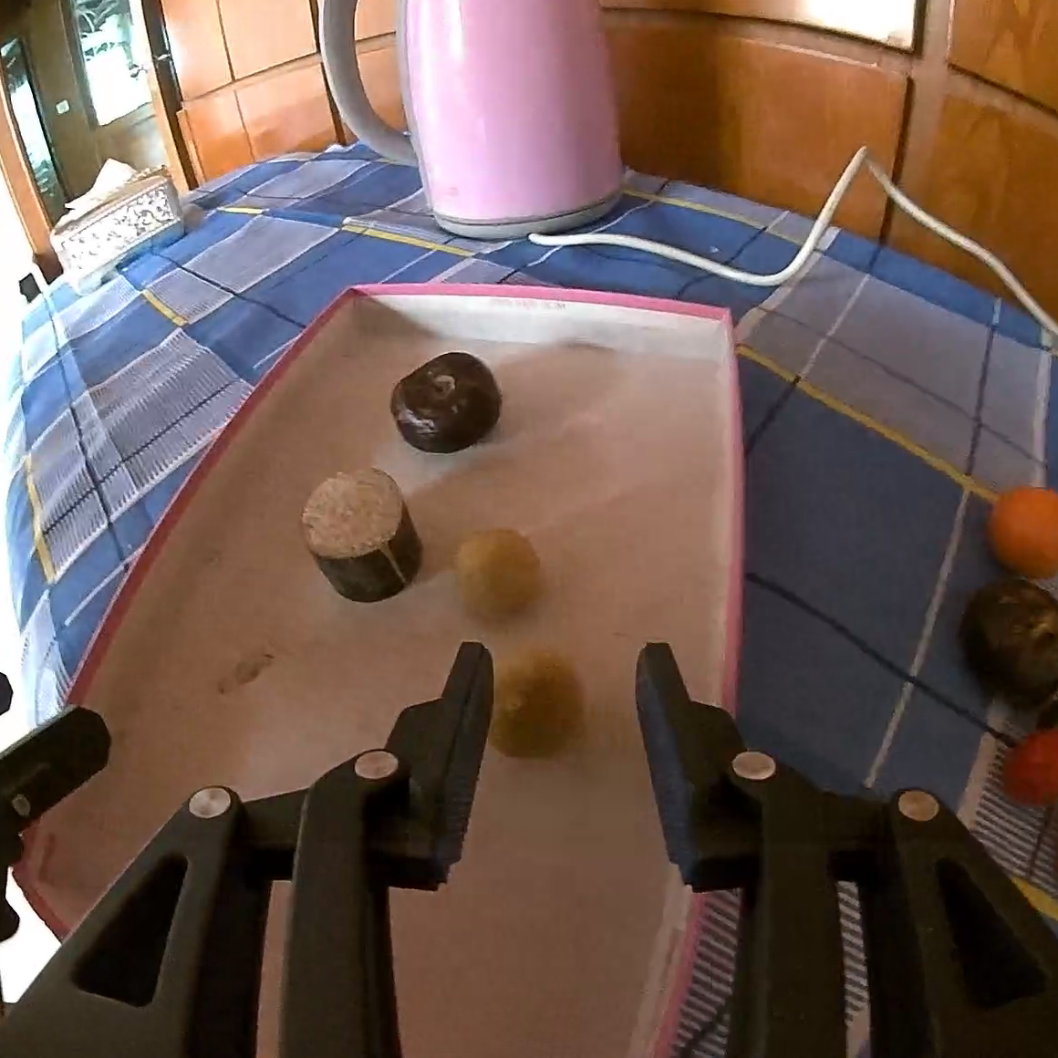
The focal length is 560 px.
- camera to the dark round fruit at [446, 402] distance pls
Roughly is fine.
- 0.20 metres
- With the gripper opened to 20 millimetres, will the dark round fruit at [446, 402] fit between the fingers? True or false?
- false
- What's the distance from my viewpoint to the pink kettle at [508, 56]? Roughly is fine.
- 0.25 metres
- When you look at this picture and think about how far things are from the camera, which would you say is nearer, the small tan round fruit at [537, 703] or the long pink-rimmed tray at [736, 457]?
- the small tan round fruit
